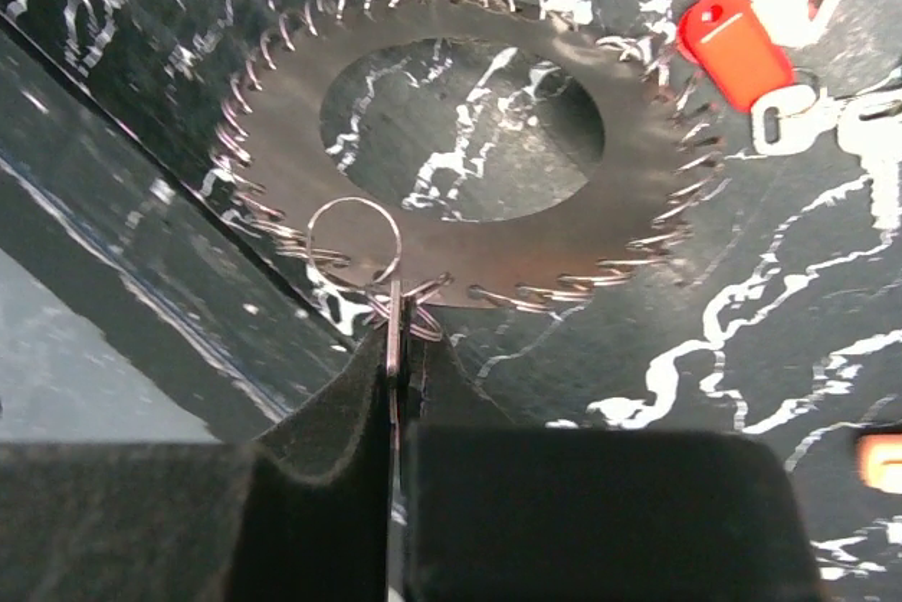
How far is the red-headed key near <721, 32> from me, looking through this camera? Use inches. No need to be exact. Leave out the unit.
8

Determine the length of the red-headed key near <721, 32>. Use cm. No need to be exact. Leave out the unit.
4

